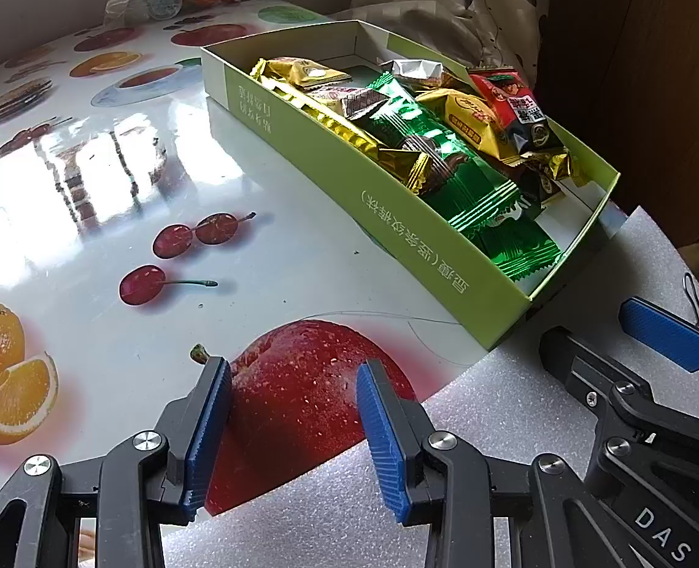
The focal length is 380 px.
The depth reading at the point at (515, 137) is 0.18m.
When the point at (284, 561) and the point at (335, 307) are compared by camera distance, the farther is the point at (335, 307).
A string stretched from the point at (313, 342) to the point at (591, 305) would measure 0.14m.
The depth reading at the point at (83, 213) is 0.15m.
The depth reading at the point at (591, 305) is 0.16m.
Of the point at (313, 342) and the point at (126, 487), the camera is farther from the point at (313, 342).
